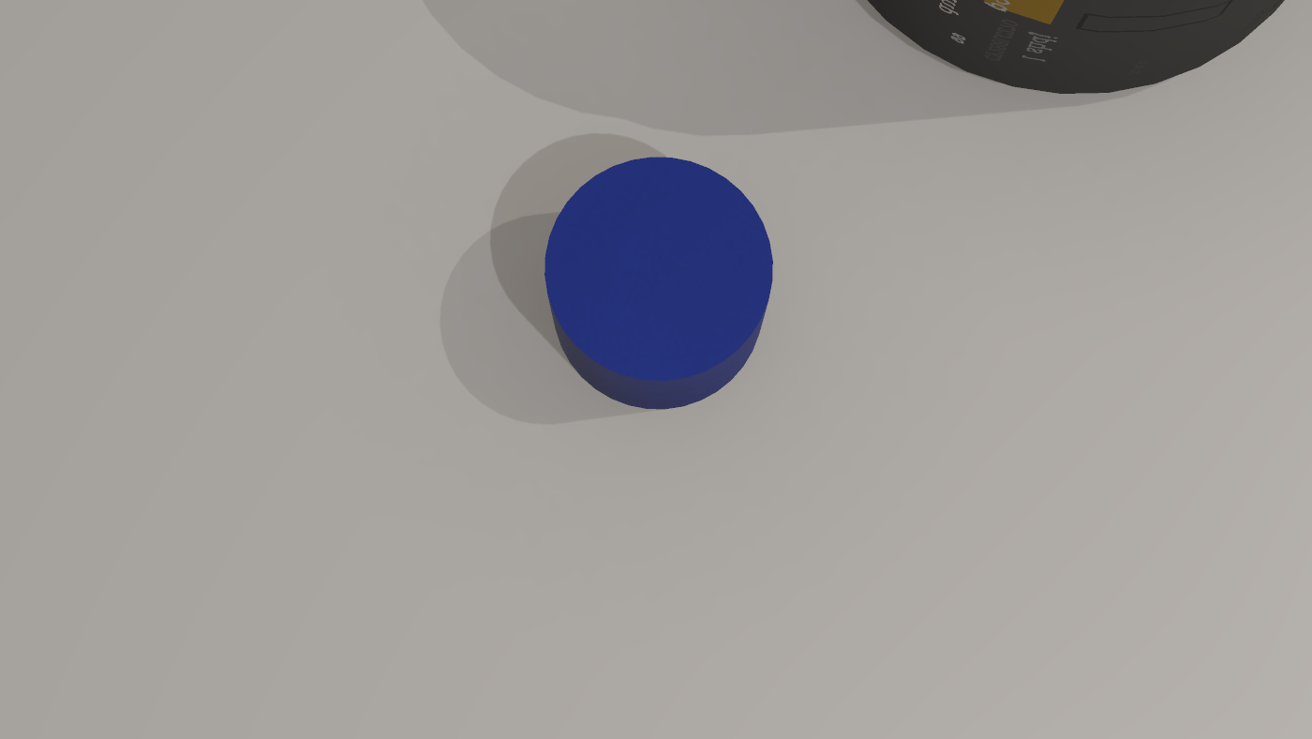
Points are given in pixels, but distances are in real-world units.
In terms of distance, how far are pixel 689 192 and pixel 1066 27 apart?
59 mm

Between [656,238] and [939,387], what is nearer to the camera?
[656,238]

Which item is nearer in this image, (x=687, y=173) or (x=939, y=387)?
(x=687, y=173)

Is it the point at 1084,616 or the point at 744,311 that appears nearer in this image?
the point at 744,311

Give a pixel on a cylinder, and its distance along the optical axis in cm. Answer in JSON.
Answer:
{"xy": [658, 281], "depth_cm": 31.5}

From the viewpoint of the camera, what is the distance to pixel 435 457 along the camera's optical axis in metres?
0.34

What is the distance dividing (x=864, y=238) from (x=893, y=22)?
34 mm

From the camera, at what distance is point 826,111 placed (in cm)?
34.8

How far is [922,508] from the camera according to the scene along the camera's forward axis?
0.34 m

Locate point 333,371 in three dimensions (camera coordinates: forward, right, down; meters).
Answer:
(0.341, -0.050, 0.000)

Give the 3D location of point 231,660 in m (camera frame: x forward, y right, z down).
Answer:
(0.333, -0.064, 0.044)

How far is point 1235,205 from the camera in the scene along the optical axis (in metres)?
0.35

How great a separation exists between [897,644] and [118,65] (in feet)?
0.50

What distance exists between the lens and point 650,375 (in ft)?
1.02

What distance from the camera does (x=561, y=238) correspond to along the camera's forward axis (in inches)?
12.43

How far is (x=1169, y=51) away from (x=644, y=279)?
86 mm

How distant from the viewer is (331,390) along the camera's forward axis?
0.34 metres

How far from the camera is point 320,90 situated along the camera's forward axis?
34.8cm
